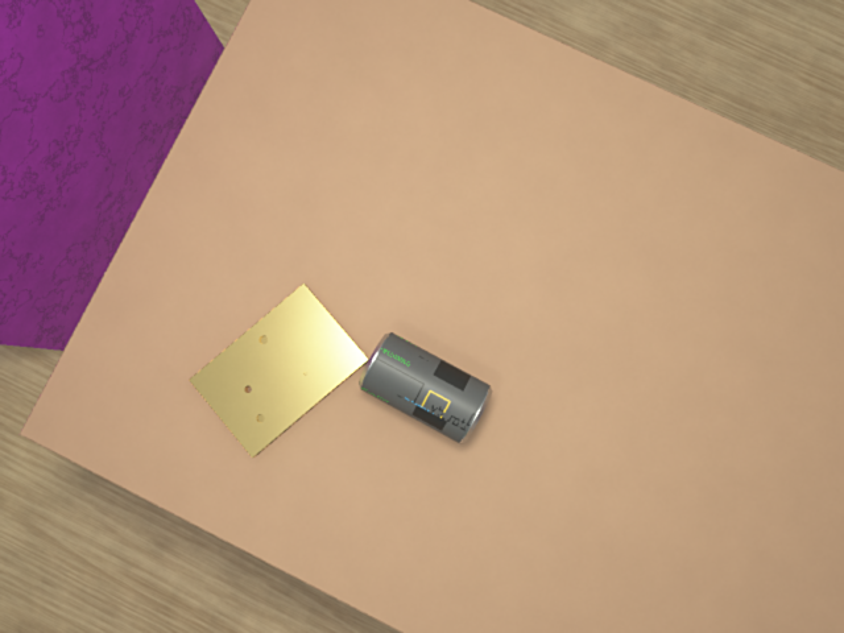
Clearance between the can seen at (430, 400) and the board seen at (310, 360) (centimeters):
0.5 cm
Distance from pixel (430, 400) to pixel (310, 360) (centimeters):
14.1 cm
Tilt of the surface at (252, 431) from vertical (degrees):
90 deg
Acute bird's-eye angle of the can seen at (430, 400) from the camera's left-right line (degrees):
28 deg
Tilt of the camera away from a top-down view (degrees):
6 deg
